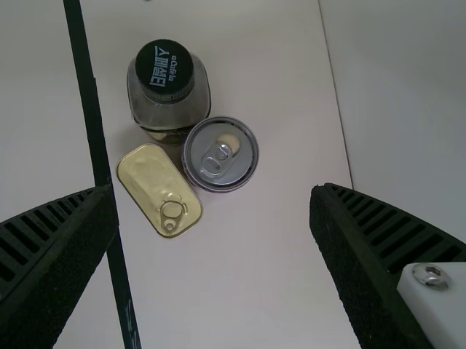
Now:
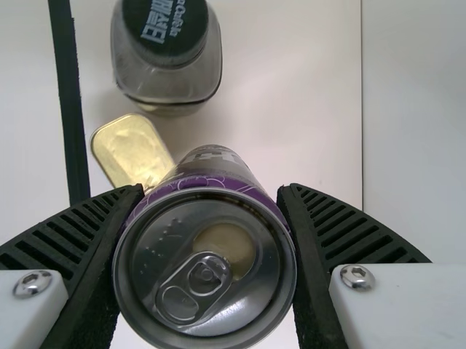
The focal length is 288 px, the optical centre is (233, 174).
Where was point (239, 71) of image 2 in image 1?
[231, 100]
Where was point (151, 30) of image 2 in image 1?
[155, 79]
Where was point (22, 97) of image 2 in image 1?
[59, 143]
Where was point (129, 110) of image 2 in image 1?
[144, 142]
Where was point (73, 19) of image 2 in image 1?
[94, 78]
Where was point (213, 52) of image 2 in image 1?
[202, 88]
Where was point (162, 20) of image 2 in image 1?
[162, 72]
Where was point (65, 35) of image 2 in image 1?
[89, 90]
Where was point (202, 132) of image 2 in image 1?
hidden
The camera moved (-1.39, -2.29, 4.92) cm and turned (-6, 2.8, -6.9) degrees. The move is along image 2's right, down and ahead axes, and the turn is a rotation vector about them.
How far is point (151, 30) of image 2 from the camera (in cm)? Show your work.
In image 1: (155, 79)
Lens distortion: small
Corrected for the turn = (155, 79) rotated by (6, -2.8, 6.9) degrees = (151, 32)
Disparity in y = 32 - 30 = 2 px, too small to triangulate
Depth ≈ 12.6 cm
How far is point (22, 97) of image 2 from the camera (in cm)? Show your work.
In image 1: (59, 143)
Lens distortion: small
Corrected for the turn = (59, 143) rotated by (6, -2.8, 6.9) degrees = (42, 88)
Disparity in x = 42 - 22 = 20 px
Pixels from centre = 42 - 233 = -191 px
Depth = (focal length · move right - pixels from centre · move ahead) / disparity = (288 · (-1.39) - (-191) · 4.92) / 20 = (-400.32 - (-939.72)) / 20 = 539.4 / 20 = 27.0 cm
